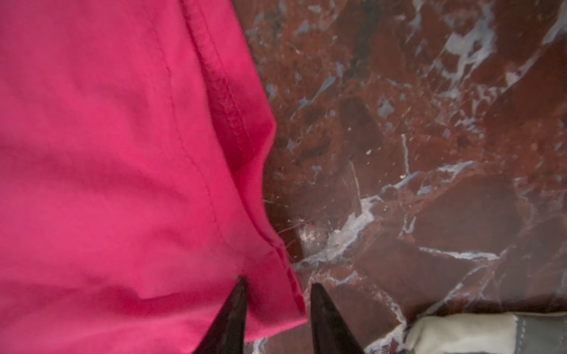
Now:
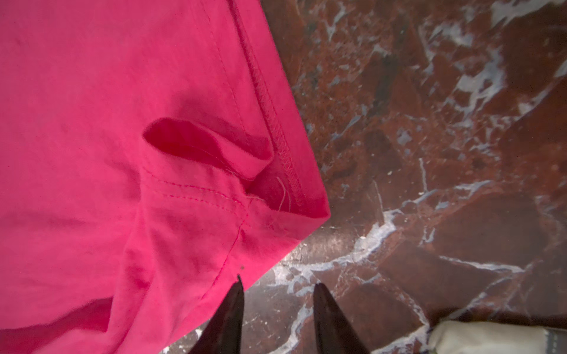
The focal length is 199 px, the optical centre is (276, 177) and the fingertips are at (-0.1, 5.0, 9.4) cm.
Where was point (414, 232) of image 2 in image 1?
[394, 222]
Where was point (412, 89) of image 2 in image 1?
[396, 46]
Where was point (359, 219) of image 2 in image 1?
[333, 209]
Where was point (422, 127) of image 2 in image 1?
[405, 96]
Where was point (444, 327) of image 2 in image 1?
[423, 324]
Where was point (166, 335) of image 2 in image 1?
out of view
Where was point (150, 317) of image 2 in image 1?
out of view
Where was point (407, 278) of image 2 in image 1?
[385, 274]
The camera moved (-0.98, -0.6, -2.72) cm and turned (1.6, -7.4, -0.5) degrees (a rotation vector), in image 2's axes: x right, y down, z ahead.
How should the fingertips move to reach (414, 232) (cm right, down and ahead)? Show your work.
Same point in image 1: (394, 222)
Lens distortion: small
With the camera's turn undone = (394, 222) rotated by (-1.6, 7.4, 0.5) degrees = (432, 234)
Shift in x = 432 - 414 = 18 px
Pixels from centre = 432 - 276 = 156 px
Depth = (focal length * move right - pixels from centre * move ahead) / shift = (199 * (-0.98) - 156 * (-2.72)) / 18 = (-195.02 - (-424.32)) / 18 = 229.3 / 18 = 12.7 cm
Right of the camera ≈ 8.8 cm
Down from the camera ≈ 3.3 cm
Offset = (right, down, depth) - fingertips = (8.8, 3.3, 12.7) - (-0.1, 5.0, 9.4) = (8.9, -1.7, 3.3) cm
Between the fingers? no
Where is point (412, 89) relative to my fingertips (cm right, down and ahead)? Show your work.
Same point in image 1: (396, 46)
Lens distortion: small
With the camera's turn undone = (396, 46) rotated by (-1.6, 7.4, 0.5) degrees = (433, 43)
Shift in y = 43 - 89 = -46 px
Pixels from centre = 43 - 177 = -134 px
Depth = (focal length * move down - pixels from centre * move ahead) / shift = (199 * (-0.6) - (-134) * (-2.72)) / (-46) = (-119.4 - 364.48) / (-46) = -483.88 / (-46) = 10.5 cm
Right of the camera ≈ 7.2 cm
Down from the camera ≈ -4.4 cm
Offset = (right, down, depth) - fingertips = (7.2, -4.4, 10.5) - (-0.1, 5.0, 9.4) = (7.3, -9.4, 1.1) cm
Between the fingers? no
